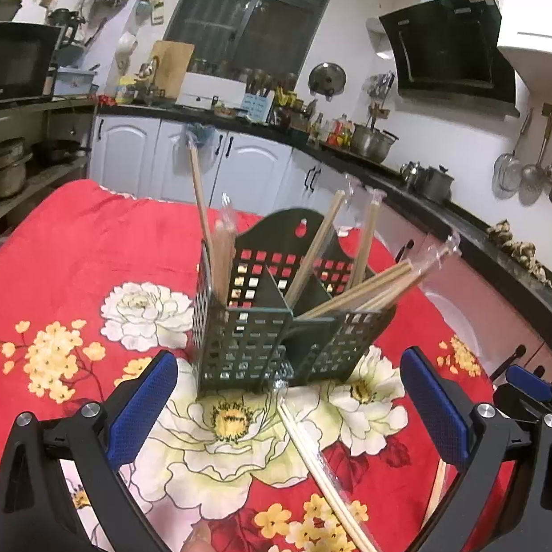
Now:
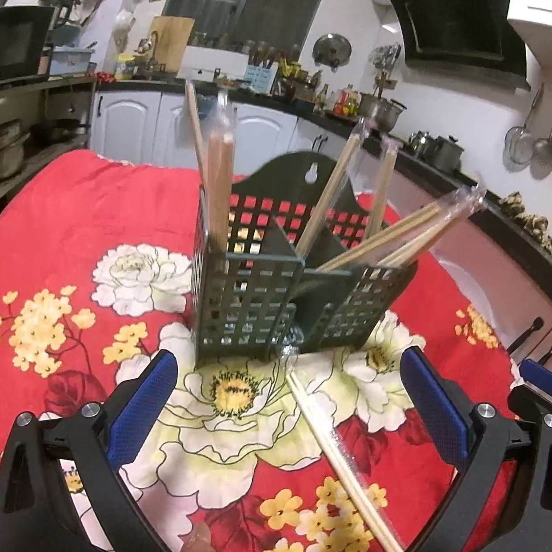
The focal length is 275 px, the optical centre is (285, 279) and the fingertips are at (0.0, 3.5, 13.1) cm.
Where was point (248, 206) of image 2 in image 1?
[244, 258]
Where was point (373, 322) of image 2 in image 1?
[357, 358]
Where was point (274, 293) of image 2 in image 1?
[267, 337]
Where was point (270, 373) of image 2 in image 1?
[263, 404]
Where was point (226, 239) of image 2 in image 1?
[226, 293]
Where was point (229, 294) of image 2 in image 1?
[228, 338]
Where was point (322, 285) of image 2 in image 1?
[309, 329]
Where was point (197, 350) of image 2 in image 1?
[198, 384]
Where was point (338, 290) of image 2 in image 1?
[323, 334]
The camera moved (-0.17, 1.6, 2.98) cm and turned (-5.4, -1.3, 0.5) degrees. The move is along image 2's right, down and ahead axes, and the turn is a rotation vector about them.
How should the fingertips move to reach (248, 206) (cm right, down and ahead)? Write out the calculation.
In image 1: (244, 258)
Lens distortion: too large to triangulate
Depth by eye ≈ 21.4 cm
Right of the camera = (x − centre x) × depth ÷ focal length = (248 − 285) × 21.4 ÷ 275 = -2.9 cm
Down from the camera = (y − centre y) × depth ÷ focal length = (206 − 279) × 21.4 ÷ 275 = -5.7 cm
From the fingertips = (right, down, depth) − fingertips = (-2.9, -5.7, 21.4) − (0.0, 3.5, 13.1) = (-2.9, -9.2, 8.3) cm
Between the fingers? no
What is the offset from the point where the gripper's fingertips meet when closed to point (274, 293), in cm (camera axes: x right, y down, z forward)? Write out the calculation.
In image 1: (267, 337)
Lens distortion: too large to triangulate
Depth by eye ≈ 18.6 cm
Right of the camera = (x − centre x) × depth ÷ focal length = (274 − 285) × 18.6 ÷ 275 = -0.7 cm
Down from the camera = (y − centre y) × depth ÷ focal length = (293 − 279) × 18.6 ÷ 275 = 0.9 cm
From the fingertips = (right, down, depth) − fingertips = (-0.7, 0.9, 18.6) − (0.0, 3.5, 13.1) = (-0.7, -2.6, 5.5) cm
Between the fingers? no
